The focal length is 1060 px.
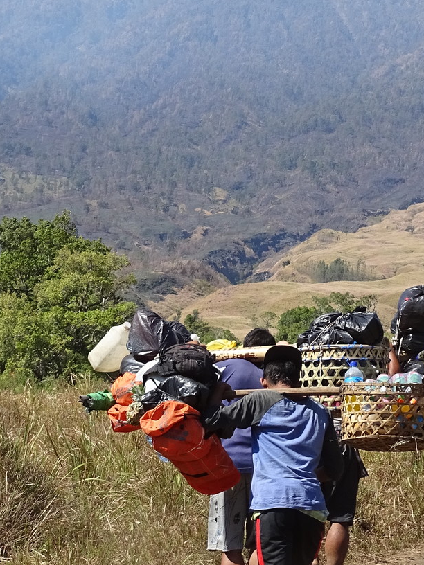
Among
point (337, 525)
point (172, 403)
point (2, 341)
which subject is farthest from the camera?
point (2, 341)

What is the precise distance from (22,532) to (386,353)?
2.76 m

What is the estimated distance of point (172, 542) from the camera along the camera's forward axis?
294 inches

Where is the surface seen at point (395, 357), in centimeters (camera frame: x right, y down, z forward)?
(106, 44, 614)

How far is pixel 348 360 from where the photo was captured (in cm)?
566

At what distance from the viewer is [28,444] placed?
26.0 ft

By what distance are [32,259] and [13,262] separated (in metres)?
0.53

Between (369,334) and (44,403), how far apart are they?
13.9 feet

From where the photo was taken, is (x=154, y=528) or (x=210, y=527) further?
(x=154, y=528)

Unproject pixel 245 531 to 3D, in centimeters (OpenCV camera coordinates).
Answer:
(20, 147, 621)

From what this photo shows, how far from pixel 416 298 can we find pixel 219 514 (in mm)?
1681

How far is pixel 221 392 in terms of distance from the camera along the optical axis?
4.90 meters

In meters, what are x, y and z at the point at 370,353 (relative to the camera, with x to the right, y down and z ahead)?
(0.86, 0.39, 5.75)

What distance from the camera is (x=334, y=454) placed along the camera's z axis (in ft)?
18.9

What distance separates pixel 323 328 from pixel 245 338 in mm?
1156

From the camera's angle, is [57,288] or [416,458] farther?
[57,288]

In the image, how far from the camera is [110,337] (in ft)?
20.8

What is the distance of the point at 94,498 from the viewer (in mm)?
7747

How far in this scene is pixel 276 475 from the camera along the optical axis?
17.8ft

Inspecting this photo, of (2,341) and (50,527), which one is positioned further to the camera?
(2,341)

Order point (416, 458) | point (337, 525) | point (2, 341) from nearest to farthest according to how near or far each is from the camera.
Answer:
point (337, 525)
point (416, 458)
point (2, 341)

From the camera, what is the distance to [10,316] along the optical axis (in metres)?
24.4

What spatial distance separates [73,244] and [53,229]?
112cm
